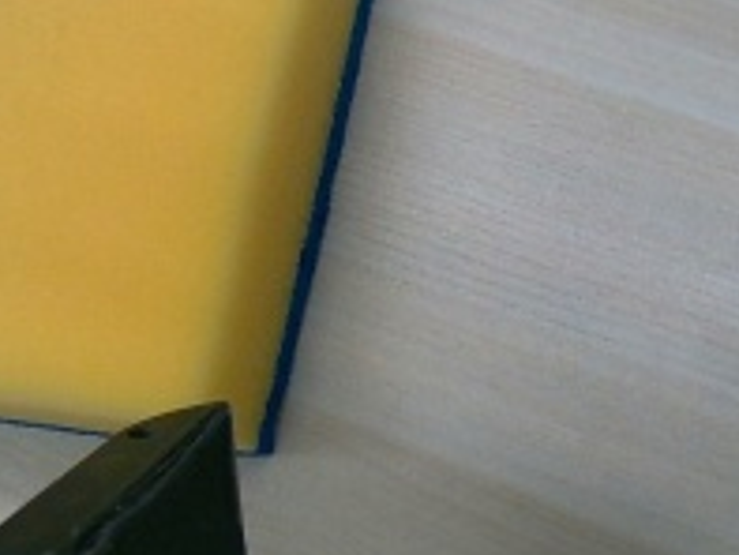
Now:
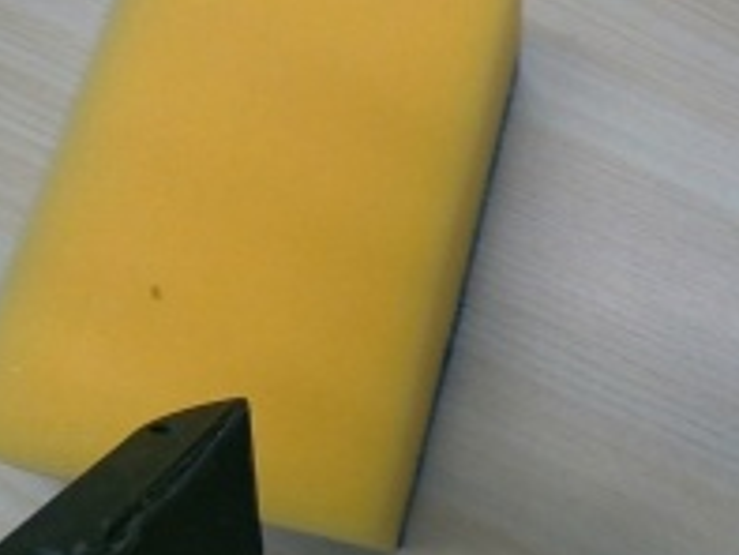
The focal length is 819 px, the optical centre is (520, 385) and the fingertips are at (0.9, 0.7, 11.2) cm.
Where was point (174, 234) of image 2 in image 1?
out of view
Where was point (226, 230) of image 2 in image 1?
[46, 133]
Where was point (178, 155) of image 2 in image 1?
out of view
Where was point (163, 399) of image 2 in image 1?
out of view
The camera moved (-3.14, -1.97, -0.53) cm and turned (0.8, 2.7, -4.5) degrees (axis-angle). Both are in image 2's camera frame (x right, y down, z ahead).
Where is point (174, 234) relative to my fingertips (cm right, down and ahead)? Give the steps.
Same point in image 1: out of view, so can't triangulate
Depth ≈ 13.1 cm
Right of the camera = (x - centre x) * depth / focal length = (174 - 520) * 13.1 / 819 = -5.5 cm
Down from the camera = (y - centre y) * depth / focal length = (234 - 385) * 13.1 / 819 = -2.4 cm
Offset = (right, down, depth) - fingertips = (-5.5, -2.4, 13.1) - (0.9, 0.7, 11.2) = (-6.4, -3.1, 1.9) cm
Between the fingers? no
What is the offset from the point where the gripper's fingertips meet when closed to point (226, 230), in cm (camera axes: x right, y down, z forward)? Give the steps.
Same point in image 1: (46, 133)
Lens distortion: small
Without the rotation = (46, 133) rotated by (-0.8, -2.7, 4.5) degrees = (17, 100)
Parallax in x = 17 - 226 = -209 px
Pixels from centre = 17 - 520 = -503 px
Depth = (focal length * move right - pixels from centre * move ahead) / parallax = (819 * (-3.14) - (-503) * (-0.53)) / (-209) = (-2571.66 - 266.59) / (-209) = -2838.25 / (-209) = 13.6 cm
Right of the camera = (x - centre x) * depth / focal length = (226 - 520) * 13.6 / 819 = -4.9 cm
Down from the camera = (y - centre y) * depth / focal length = (230 - 385) * 13.6 / 819 = -2.6 cm
Offset = (right, down, depth) - fingertips = (-4.9, -2.6, 13.6) - (0.9, 0.7, 11.2) = (-5.8, -3.3, 2.4) cm
Between the fingers? no
